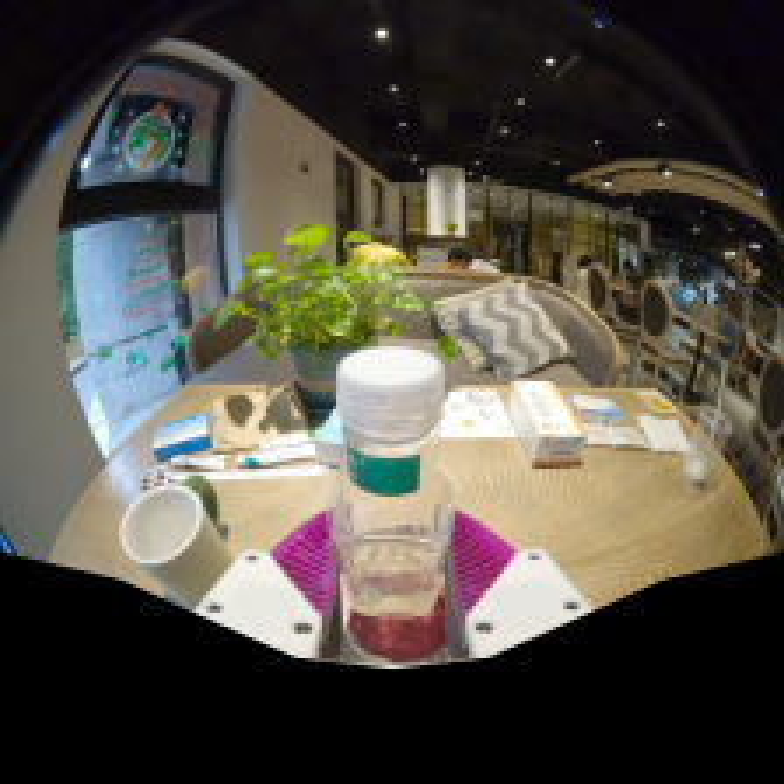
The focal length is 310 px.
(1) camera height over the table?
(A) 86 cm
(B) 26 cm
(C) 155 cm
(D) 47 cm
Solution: B
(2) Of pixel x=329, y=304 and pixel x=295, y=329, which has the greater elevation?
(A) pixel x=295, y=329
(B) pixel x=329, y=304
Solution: B
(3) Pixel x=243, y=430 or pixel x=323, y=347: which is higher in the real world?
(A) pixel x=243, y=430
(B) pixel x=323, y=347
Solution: B
